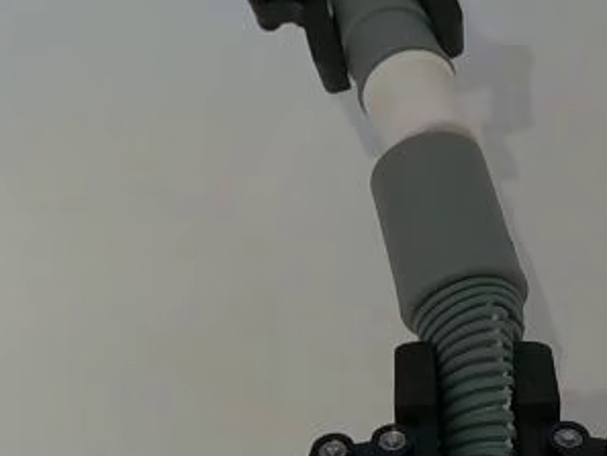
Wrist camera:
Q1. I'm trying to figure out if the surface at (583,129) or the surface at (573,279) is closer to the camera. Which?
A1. the surface at (573,279)

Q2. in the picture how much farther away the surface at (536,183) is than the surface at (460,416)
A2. 0.189 meters

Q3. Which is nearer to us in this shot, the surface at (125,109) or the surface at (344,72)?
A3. the surface at (344,72)

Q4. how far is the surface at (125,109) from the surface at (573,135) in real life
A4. 0.204 meters

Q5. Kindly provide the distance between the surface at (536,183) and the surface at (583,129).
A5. 0.042 meters

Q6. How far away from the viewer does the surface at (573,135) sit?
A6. 0.362 meters

